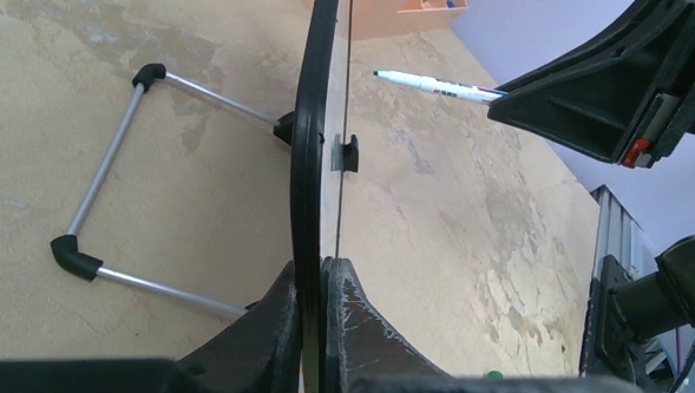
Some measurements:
Q1. Any idea how far the surface at 194,175 is from the surface at 23,202? Reply in plain English.
A1. 97 mm

Q2. What distance is there between the surface at 502,69 and the surface at 255,375? Reply in plain English.
A2. approx 821 mm

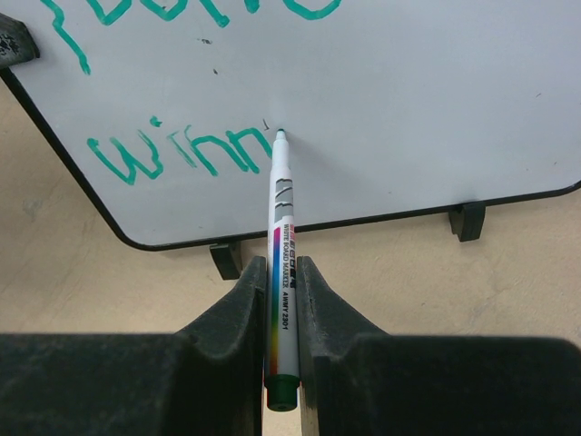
Q3. Any idea how far the surface at 501,120 is from the surface at 123,286? Reply in plain English.
A3. 265 mm

Q4. What distance is there between the surface at 248,316 and the surface at 486,247? Reply in plain English.
A4. approx 233 mm

